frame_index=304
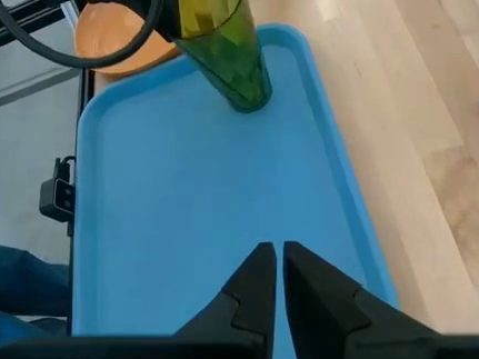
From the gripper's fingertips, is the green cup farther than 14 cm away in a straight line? Yes.
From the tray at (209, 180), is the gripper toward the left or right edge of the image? Right.
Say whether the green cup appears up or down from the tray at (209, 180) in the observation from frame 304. Up.
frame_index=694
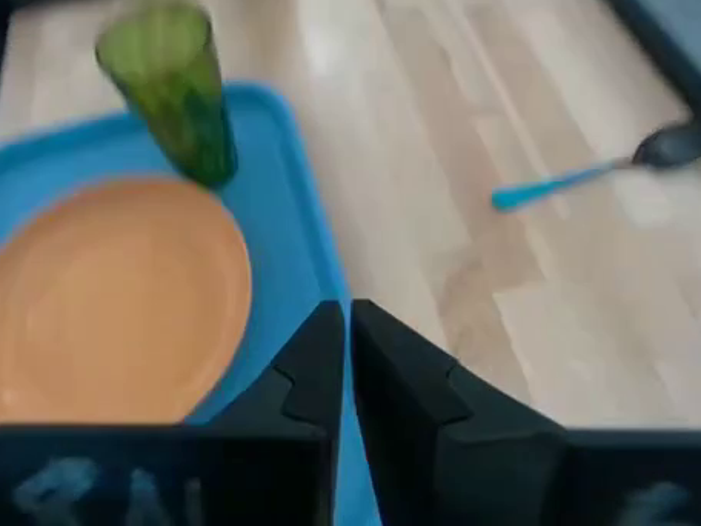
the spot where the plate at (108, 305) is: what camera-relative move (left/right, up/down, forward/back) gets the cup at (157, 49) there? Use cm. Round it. 5 cm left, 22 cm down, 2 cm forward.
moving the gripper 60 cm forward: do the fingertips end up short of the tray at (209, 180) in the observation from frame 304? No.
